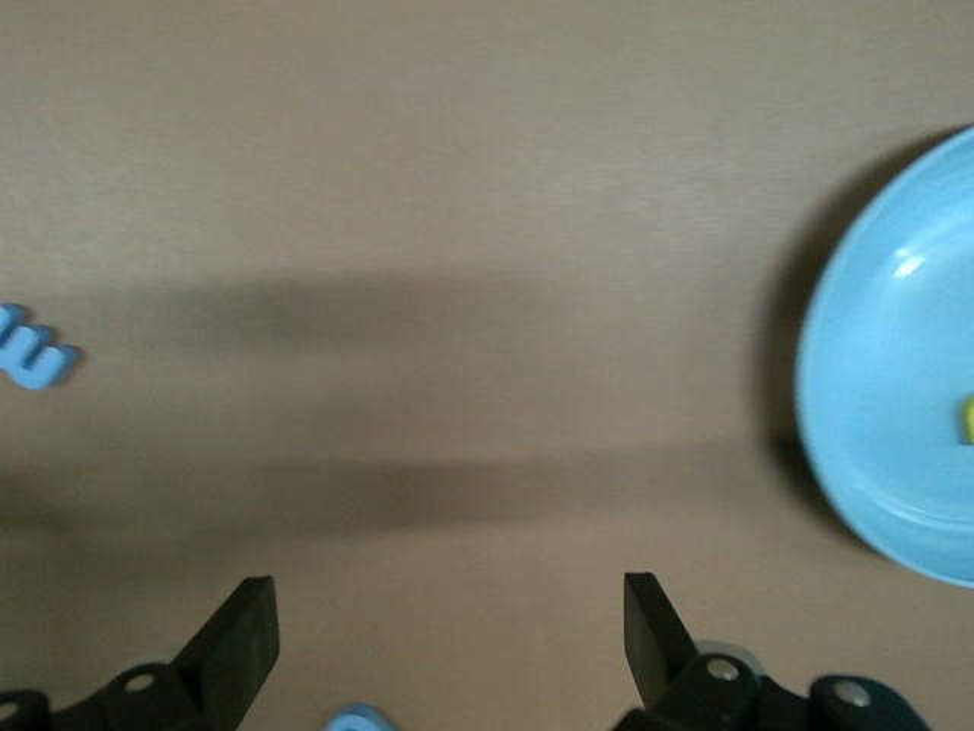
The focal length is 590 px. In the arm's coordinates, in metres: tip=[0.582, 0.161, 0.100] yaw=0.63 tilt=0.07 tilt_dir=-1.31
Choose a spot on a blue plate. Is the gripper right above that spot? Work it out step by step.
Blue plate: pixel (888, 335)
Where the gripper would land: (470, 458)
Gap right in the picture ≈ 0.179 m
Gap up in the picture ≈ 0.055 m
Picture right, in the arm's axes = (cos(yaw), sin(yaw)) = (cos(0.63), sin(0.63)) = (0.808, 0.589)
Picture up, in the arm's axes = (-sin(yaw), cos(yaw)) = (-0.589, 0.808)
Move = gap right × picture right + gap up × picture up = 0.179 × (0.808, 0.589) + 0.055 × (-0.589, 0.808) = (0.112, 0.150) m
Target = tip + move = (0.582, 0.161) + (0.112, 0.150) = (0.694, 0.311) m
Length of the move = √(0.112² + 0.150²) = 0.187 m
Lined up (within 0.02 m)? 0.187 ≥ 0.02, so no
